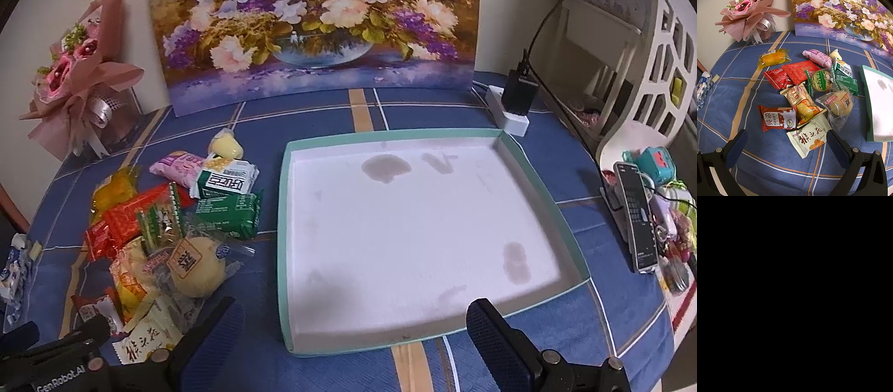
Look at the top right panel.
Operator: Looking at this photo, what's the depth of the cream snack packet at pixel (809, 136)? Round it.
Robot: roughly 17 centimetres
Operator: Looking at this photo, what's the depth of the point at (801, 120)? Round it.
Robot: roughly 18 centimetres
Operator: Looking at this photo, what's the depth of the point at (806, 97)? Round it.
Robot: roughly 19 centimetres
Operator: Looking at this photo, what's the depth of the point at (853, 122)? Round it.
Robot: roughly 19 centimetres
Operator: Looking at this photo, what's the depth of the point at (748, 150)? Round it.
Robot: roughly 18 centimetres
Operator: Looking at this photo, what's the depth of the point at (716, 110)? Round it.
Robot: roughly 24 centimetres
